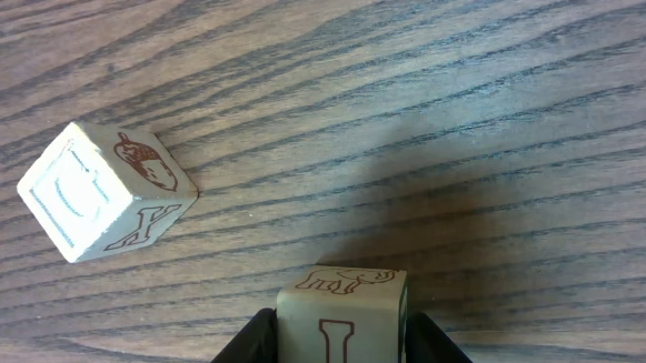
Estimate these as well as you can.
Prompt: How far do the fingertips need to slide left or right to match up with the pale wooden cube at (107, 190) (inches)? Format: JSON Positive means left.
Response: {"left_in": 2.6}

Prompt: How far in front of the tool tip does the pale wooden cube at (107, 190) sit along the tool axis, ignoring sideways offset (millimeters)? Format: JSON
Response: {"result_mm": 18}

